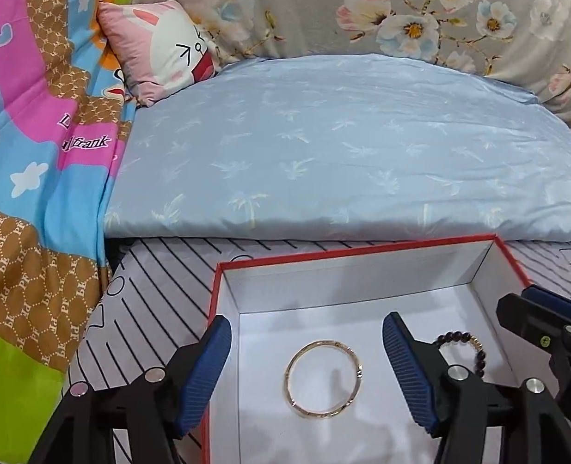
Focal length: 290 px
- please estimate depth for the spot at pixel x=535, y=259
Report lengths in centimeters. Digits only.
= 23.6
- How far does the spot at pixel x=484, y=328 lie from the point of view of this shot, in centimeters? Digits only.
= 19.4
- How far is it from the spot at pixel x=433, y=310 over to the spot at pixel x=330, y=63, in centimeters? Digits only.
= 82.3
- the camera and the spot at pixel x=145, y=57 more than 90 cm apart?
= No.
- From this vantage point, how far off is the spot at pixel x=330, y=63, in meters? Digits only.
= 0.778
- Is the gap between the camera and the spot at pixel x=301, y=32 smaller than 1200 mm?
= Yes.
